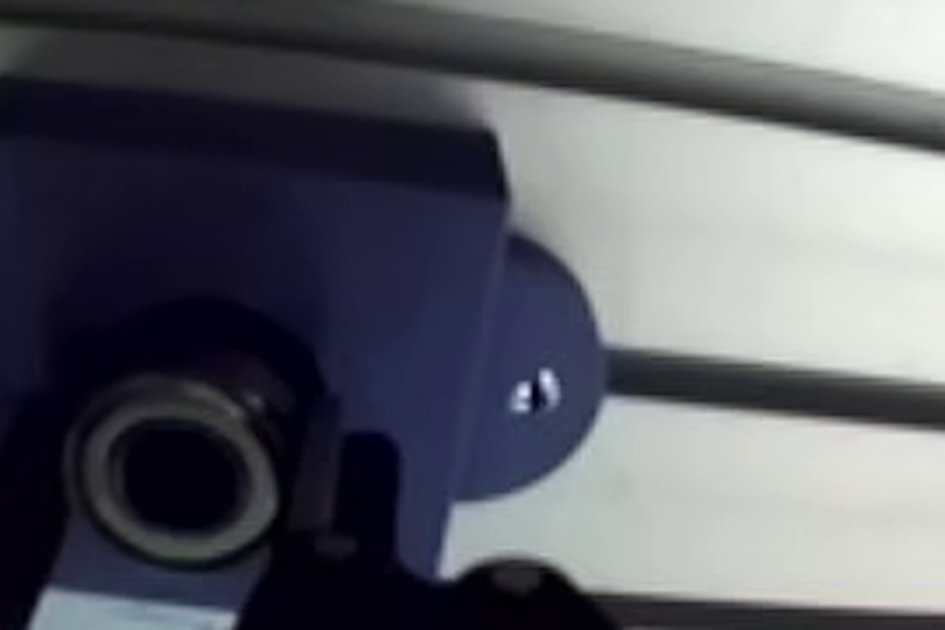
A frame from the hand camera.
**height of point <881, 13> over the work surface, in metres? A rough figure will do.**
0.00

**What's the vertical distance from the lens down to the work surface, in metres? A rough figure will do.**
0.19

